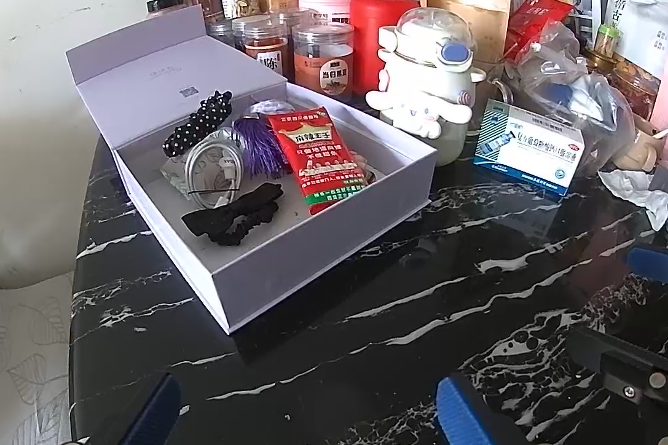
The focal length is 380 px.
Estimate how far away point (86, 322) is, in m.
0.271
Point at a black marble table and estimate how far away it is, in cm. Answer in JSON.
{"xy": [376, 362], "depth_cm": 24.5}
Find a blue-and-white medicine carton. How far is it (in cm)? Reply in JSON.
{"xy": [530, 151], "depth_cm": 35.4}
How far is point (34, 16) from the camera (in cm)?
40.7
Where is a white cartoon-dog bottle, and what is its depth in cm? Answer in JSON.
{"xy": [428, 86], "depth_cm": 31.4}
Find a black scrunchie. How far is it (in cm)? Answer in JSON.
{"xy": [235, 217], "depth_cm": 32.4}
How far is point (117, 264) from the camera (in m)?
0.313
